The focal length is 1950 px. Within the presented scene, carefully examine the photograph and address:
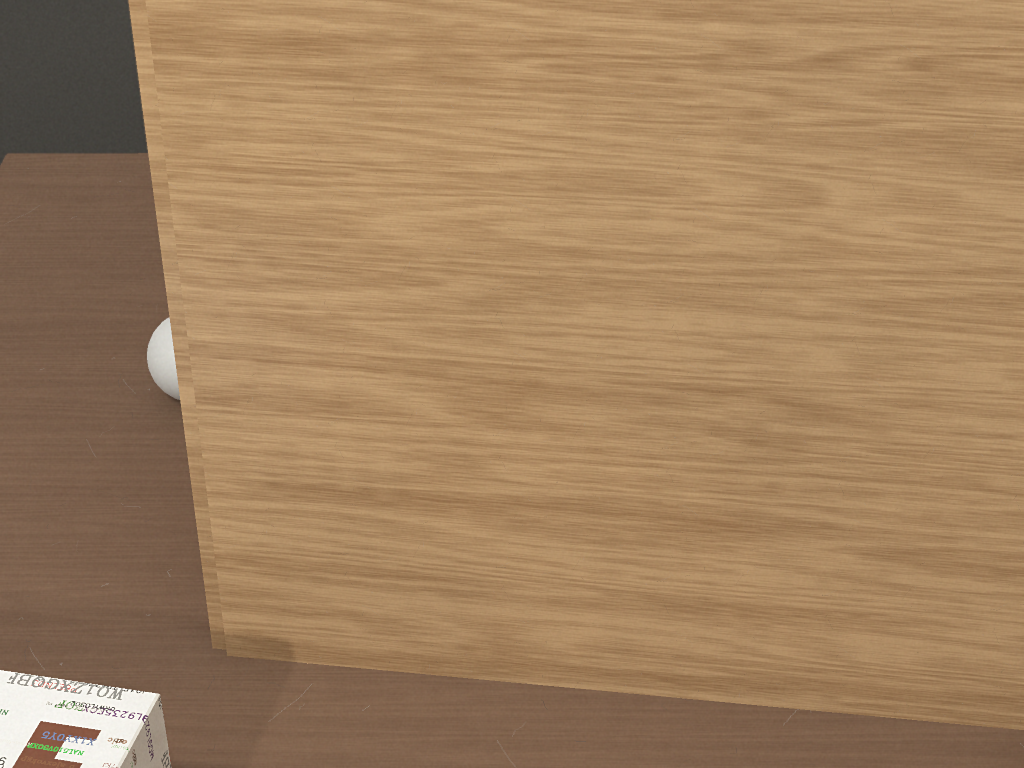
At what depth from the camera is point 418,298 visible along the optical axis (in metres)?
0.666

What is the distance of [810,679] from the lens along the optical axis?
73.3 centimetres

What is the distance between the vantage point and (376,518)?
2.369 ft

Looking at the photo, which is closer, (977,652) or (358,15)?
(358,15)

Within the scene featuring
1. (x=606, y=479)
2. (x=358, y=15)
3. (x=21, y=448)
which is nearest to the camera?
(x=358, y=15)

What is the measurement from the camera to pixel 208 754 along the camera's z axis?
72.6 centimetres

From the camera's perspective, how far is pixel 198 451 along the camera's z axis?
2.368ft

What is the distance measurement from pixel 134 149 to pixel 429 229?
2.046 m

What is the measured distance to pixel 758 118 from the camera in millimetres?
610

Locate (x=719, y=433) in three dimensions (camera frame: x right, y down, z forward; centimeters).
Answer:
(7.2, 1.7, 67.8)

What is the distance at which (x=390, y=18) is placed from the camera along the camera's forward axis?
0.610 meters

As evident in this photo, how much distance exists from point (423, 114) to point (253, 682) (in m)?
0.252

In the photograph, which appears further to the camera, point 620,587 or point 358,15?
point 620,587

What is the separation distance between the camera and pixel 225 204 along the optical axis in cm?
65.7

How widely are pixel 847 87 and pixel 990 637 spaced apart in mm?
225

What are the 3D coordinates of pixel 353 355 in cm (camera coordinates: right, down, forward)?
(-5.5, -1.0, 68.3)

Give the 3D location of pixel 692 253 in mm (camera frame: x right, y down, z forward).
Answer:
(59, -43, 640)

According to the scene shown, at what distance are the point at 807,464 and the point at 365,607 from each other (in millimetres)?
182

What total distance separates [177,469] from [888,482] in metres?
0.344

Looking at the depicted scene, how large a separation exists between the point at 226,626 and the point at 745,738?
20.5 cm

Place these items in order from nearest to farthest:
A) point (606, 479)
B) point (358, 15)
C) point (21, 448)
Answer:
point (358, 15) → point (606, 479) → point (21, 448)

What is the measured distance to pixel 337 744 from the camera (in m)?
0.730
